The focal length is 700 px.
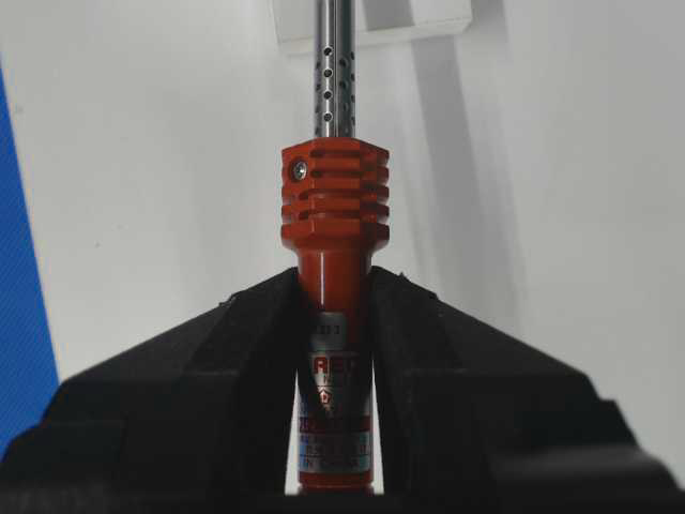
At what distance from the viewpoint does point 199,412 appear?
0.243ft

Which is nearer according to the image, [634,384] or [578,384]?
[578,384]

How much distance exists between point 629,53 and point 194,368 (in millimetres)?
180

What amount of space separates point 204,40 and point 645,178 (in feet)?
0.456

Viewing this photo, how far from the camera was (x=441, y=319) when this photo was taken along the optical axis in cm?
10.9

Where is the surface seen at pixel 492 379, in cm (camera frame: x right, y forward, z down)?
(1.8, 7.9, 1.3)

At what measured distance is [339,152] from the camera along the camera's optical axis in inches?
5.81

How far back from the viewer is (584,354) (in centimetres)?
21.3

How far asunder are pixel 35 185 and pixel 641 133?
183mm

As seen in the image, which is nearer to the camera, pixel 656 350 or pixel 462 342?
pixel 462 342

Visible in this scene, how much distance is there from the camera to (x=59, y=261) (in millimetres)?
209

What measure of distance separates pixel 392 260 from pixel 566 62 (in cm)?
7.9

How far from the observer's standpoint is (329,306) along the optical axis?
0.145m

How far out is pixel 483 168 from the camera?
0.210 metres

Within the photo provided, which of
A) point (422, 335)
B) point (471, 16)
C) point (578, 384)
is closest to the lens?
point (578, 384)

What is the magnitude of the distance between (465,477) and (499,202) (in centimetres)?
15.1

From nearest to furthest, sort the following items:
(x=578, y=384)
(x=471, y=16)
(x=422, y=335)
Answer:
1. (x=578, y=384)
2. (x=422, y=335)
3. (x=471, y=16)

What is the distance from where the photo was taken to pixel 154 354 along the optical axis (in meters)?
0.091

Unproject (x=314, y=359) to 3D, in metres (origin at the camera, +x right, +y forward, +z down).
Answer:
(-0.005, 0.145, 0.019)

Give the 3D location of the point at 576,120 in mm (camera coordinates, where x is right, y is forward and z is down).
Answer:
(72, 210, -44)

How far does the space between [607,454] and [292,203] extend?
0.317ft

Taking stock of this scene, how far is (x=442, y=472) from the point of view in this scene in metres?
0.069

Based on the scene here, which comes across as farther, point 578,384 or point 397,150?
point 397,150
